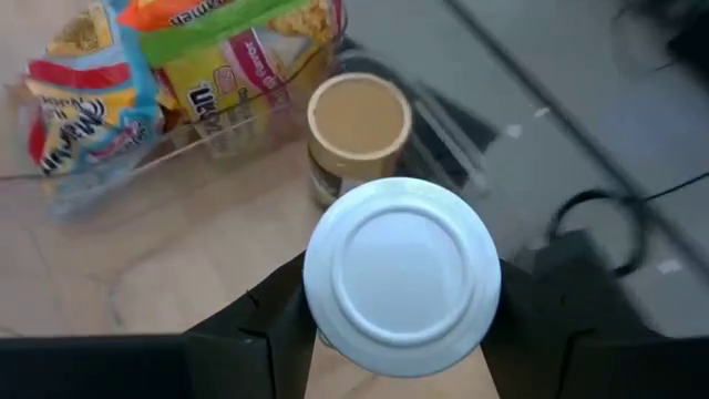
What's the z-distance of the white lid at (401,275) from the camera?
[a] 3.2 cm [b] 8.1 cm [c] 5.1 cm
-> b
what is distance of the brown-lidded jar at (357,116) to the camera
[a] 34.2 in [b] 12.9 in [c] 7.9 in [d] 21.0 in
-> c
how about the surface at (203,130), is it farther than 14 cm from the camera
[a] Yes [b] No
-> a
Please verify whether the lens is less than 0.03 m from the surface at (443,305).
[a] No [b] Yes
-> a
